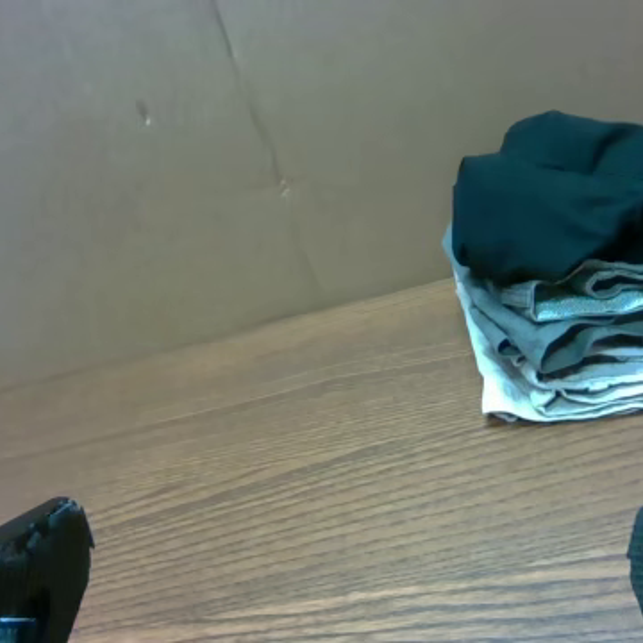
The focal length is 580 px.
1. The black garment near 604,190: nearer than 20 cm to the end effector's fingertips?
No
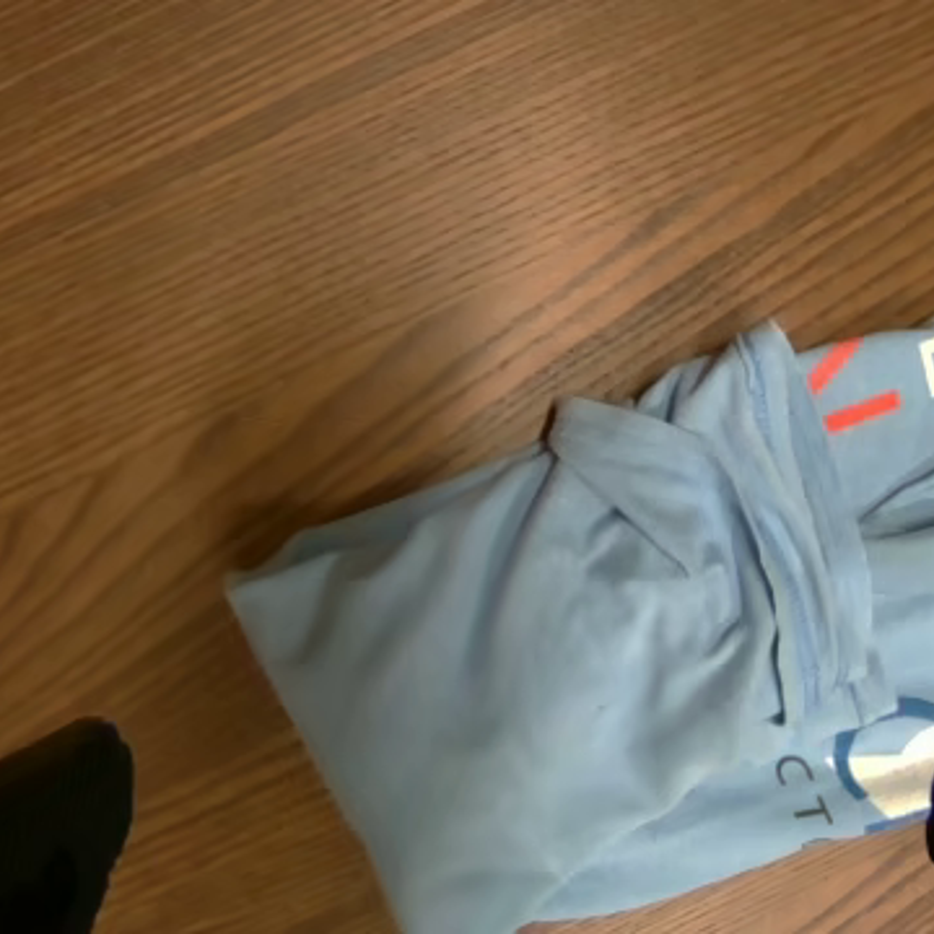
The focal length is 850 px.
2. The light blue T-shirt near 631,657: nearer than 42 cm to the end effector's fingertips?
Yes
